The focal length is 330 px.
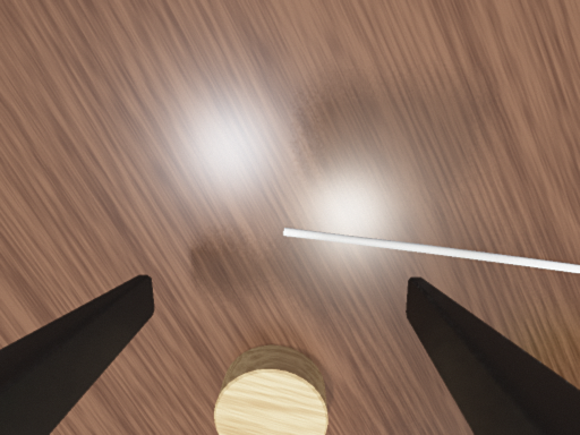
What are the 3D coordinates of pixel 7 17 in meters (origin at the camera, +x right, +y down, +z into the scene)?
(-0.118, -0.083, 0.137)

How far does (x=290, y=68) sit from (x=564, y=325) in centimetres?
17.5

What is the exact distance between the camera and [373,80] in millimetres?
138

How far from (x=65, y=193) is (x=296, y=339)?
0.130m

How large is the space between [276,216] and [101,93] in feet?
0.305

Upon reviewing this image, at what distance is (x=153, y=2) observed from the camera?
5.28 inches

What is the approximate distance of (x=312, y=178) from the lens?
0.147 m

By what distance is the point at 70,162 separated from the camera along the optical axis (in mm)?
149

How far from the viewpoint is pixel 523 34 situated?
132 mm

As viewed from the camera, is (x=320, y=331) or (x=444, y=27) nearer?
(x=444, y=27)

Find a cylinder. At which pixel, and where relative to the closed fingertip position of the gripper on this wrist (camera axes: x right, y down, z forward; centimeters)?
[272,394], offset (-0.3, 5.1, 2.6)

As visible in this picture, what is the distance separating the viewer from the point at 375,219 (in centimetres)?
15.0

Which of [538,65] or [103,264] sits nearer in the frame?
[538,65]

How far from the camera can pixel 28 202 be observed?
0.154 meters

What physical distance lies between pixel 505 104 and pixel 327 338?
131 mm

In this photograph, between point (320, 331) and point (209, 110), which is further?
point (320, 331)

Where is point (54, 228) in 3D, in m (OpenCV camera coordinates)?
(-0.111, 0.005, 0.156)

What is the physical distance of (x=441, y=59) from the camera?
0.135m
